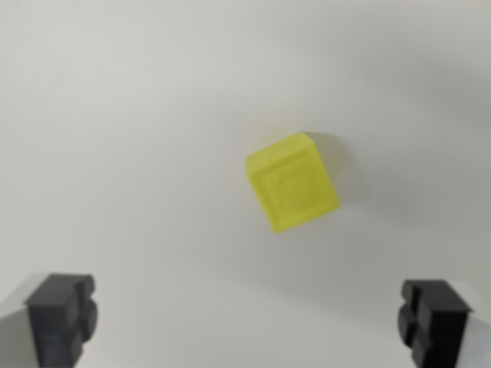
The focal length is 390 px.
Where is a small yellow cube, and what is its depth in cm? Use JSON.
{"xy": [290, 182], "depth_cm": 28.4}
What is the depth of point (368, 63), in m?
0.308
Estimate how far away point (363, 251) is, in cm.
34.7
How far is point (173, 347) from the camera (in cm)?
37.5
